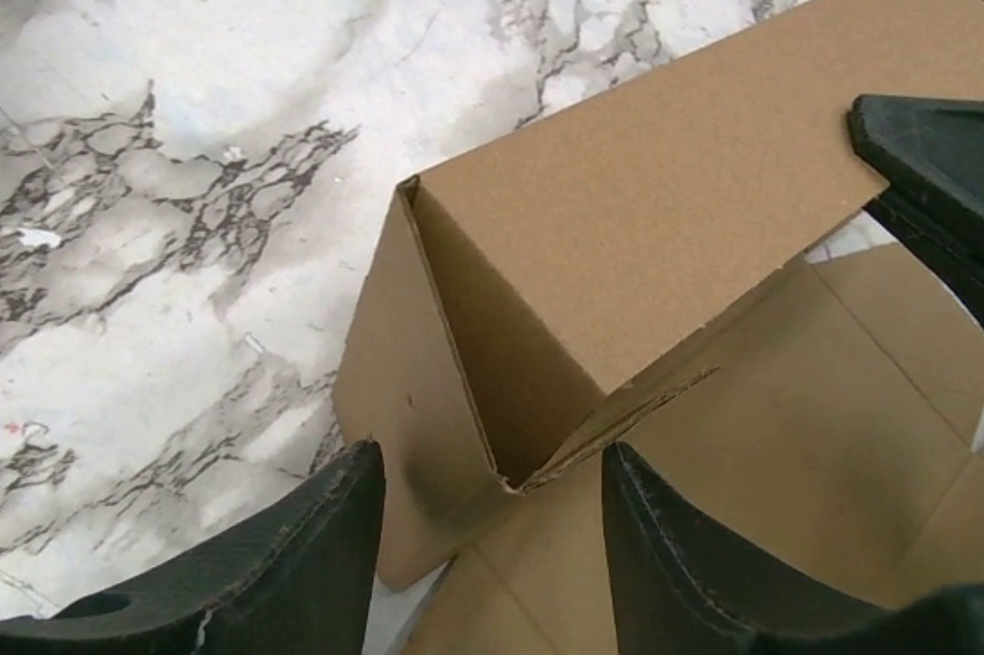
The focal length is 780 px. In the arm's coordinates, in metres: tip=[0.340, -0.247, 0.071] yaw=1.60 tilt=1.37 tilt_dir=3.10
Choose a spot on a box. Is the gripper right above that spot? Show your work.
Box: at (597, 305)
Going straight down, the gripper lands at: (490, 459)
Gap right in the image ≈ 0.005 m
Gap up in the image ≈ 0.013 m
Image right, in the arm's axes = (cos(yaw), sin(yaw)) = (cos(1.60), sin(1.60)) = (-0.029, 1.000)
Image up, in the arm's axes = (-sin(yaw), cos(yaw)) = (-1.000, -0.029)
Move = gap right × image right + gap up × image up = 0.005 × (-0.029, 1.000) + 0.013 × (-1.000, -0.029) = (-0.013, 0.005) m
Goal = tip + move = (0.340, -0.247) + (-0.013, 0.005) = (0.327, -0.242) m
Length of the move = √((-0.013)² + 0.005²) = 0.014 m
Lined up (within 0.02 m)? 0.014 < 0.02, so yes
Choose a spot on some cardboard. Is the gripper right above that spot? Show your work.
Cardboard: at (580, 248)
Going straight down, the gripper lands at: (490, 459)
Gap right in the image ≈ 0.003 m
Gap up in the image ≈ 0.024 m
Image right, in the arm's axes = (cos(yaw), sin(yaw)) = (cos(1.60), sin(1.60)) = (-0.029, 1.000)
Image up, in the arm's axes = (-sin(yaw), cos(yaw)) = (-1.000, -0.029)
Move = gap right × image right + gap up × image up = 0.003 × (-0.029, 1.000) + 0.024 × (-1.000, -0.029) = (-0.024, 0.002) m
Goal = tip + move = (0.340, -0.247) + (-0.024, 0.002) = (0.316, -0.245) m
Length of the move = √((-0.024)² + 0.002²) = 0.024 m
Lined up (within 0.02 m)? 0.024 ≥ 0.02, so no
